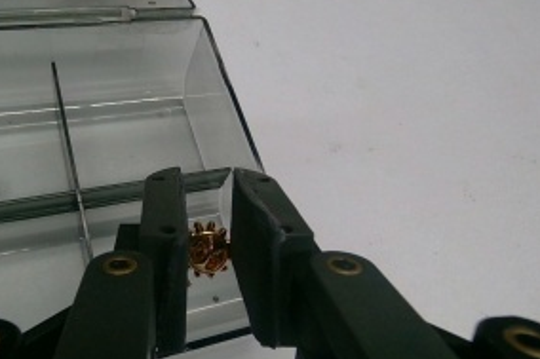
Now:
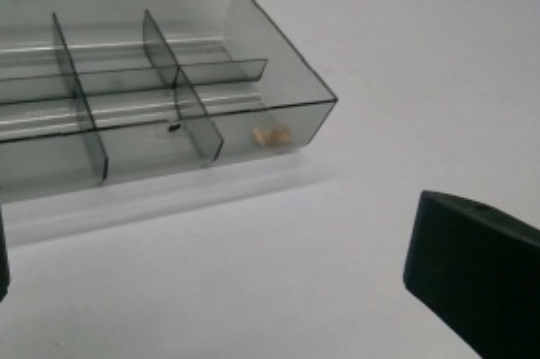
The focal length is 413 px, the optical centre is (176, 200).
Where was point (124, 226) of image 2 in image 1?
out of view
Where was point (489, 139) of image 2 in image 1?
out of view
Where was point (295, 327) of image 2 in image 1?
out of view
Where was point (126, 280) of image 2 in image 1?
out of view
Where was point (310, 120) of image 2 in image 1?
hidden
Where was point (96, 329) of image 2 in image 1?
out of view
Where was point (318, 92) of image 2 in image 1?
hidden
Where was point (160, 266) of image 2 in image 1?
out of view
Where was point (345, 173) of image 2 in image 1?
hidden
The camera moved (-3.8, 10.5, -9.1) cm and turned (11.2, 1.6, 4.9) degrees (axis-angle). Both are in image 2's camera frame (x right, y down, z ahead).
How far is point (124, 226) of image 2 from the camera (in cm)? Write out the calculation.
In image 1: out of view, so can't triangulate
Depth by eye ≈ 19.3 cm
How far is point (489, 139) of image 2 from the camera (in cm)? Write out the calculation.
In image 1: out of view, so can't triangulate
Depth by eye ≈ 29.6 cm
